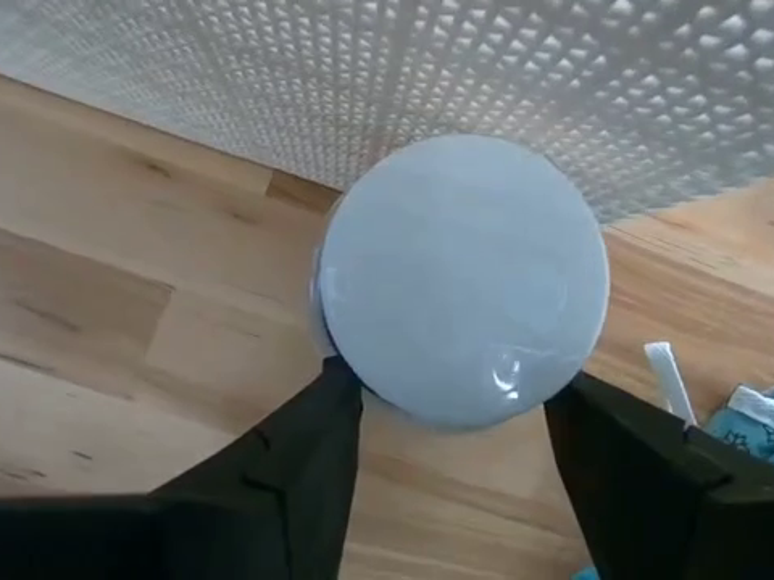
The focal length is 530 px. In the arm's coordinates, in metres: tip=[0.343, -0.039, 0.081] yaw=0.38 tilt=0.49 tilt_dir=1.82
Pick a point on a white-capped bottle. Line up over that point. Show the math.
White-capped bottle: pixel (463, 277)
Going straight down, the gripper lands at: (462, 382)
Offset right in the image ≈ -0.002 m
Offset up in the image ≈ 0.018 m
Image right, in the arm's axes = (cos(yaw), sin(yaw)) = (cos(0.38), sin(0.38)) = (0.929, 0.371)
Image up, in the arm's axes = (-sin(yaw), cos(yaw)) = (-0.371, 0.929)
Move = offset right * image right + offset up * image up = -0.002 * (0.929, 0.371) + 0.018 * (-0.371, 0.929) = (-0.009, 0.016) m
Goal = tip + move = (0.343, -0.039) + (-0.009, 0.016) = (0.334, -0.023) m
Length of the move = sqrt((-0.009)^2 + 0.016^2) = 0.018 m
Already lined up (within 0.02 m)? 0.018 < 0.02, so yes
